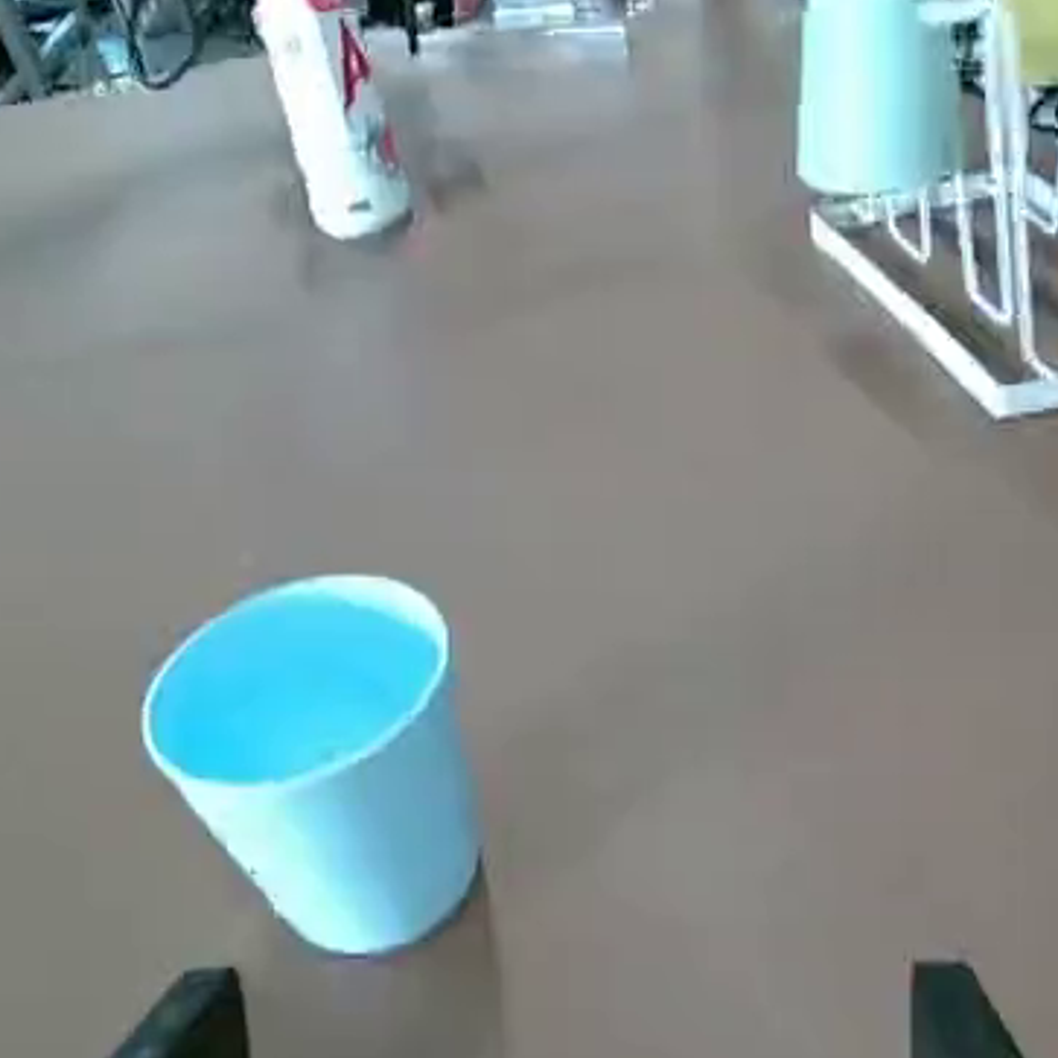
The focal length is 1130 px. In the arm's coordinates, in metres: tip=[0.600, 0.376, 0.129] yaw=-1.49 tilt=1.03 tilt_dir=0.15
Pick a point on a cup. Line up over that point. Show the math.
Cup: at (301, 724)
Going straight down, the gripper lands: below the image
Error right in the image ≈ -0.104 m
Error up in the image ≈ 0.144 m
Image right, in the arm's axes = (cos(yaw), sin(yaw)) = (cos(-1.49), sin(-1.49)) = (0.081, -0.997)
Image up, in the arm's axes = (-sin(yaw), cos(yaw)) = (0.997, 0.081)
Move = error right * image right + error up * image up = -0.104 * (0.081, -0.997) + 0.144 * (0.997, 0.081) = (0.135, 0.115) m
Goal = tip + move = (0.600, 0.376) + (0.135, 0.115) = (0.735, 0.491) m
Distance to move = sqrt(0.135^2 + 0.115^2) = 0.177 m
Lined up before the move (within 0.02 m)? 0.177 >= 0.02, so no
